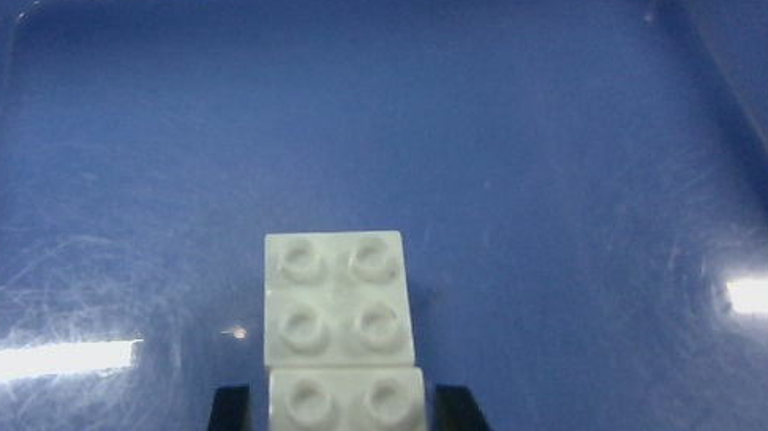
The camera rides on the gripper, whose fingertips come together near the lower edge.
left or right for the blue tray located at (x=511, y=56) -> right
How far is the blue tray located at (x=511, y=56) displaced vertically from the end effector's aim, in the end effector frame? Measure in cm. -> 8.4 up
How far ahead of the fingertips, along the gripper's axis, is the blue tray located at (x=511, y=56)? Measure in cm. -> 8.0
